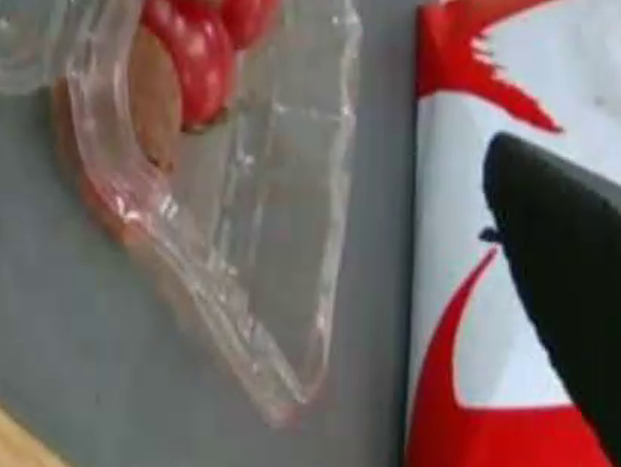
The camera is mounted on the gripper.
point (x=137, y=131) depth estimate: 14 centimeters
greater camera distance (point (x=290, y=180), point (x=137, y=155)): point (x=290, y=180)
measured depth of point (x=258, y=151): 22 centimeters
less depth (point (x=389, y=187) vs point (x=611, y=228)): point (x=611, y=228)
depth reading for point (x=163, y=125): 15 centimeters
